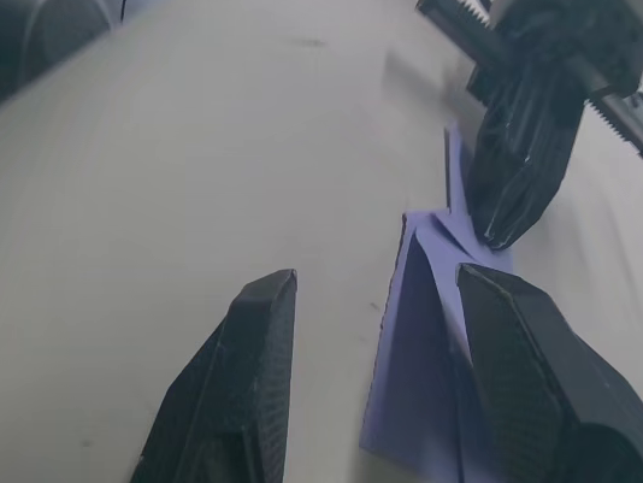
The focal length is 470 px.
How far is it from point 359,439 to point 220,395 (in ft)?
0.164

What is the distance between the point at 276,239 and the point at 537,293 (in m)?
0.062

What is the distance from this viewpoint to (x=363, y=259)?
12.9 centimetres

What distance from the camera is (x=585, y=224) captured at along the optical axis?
22.4 centimetres

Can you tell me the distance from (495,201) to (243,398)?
0.409 ft

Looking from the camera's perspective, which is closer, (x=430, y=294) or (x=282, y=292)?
(x=282, y=292)

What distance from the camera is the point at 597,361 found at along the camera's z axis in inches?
2.54

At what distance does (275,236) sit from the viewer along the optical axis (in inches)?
4.60

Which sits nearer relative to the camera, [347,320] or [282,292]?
[282,292]

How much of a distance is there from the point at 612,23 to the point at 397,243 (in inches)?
4.48

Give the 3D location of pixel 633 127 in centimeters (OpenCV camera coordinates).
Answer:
(12.2, -4.5, 17.7)

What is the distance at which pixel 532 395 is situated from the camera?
0.214ft

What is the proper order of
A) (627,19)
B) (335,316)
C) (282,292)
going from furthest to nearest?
(627,19), (335,316), (282,292)

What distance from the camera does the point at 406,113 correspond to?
0.583 ft

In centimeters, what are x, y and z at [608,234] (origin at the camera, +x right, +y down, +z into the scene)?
(14.9, -0.4, 23.7)

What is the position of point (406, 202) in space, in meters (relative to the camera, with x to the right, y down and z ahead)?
(0.027, -0.012, 0.152)

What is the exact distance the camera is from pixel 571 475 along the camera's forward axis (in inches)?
2.36

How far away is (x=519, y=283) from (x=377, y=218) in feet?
0.204

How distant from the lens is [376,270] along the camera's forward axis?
0.429 feet

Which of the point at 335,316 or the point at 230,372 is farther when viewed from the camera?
the point at 335,316

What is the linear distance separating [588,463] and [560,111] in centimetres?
15.1

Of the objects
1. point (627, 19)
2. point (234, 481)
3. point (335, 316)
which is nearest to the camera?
point (234, 481)

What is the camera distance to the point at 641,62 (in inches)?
6.35
